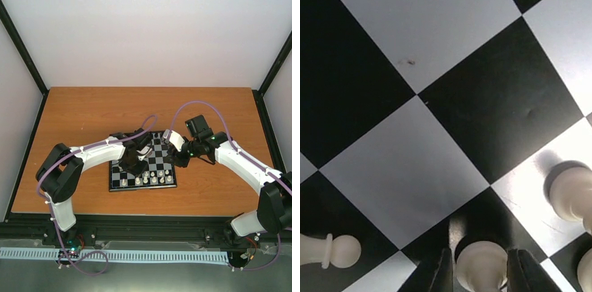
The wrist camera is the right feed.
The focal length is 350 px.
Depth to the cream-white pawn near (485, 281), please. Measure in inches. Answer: 3.6 in
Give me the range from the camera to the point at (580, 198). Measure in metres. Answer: 0.089 m
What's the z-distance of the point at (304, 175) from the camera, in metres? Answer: 0.092 m
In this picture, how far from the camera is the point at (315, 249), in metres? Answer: 0.090 m
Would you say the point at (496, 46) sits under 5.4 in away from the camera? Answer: yes
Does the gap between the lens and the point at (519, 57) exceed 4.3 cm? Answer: yes
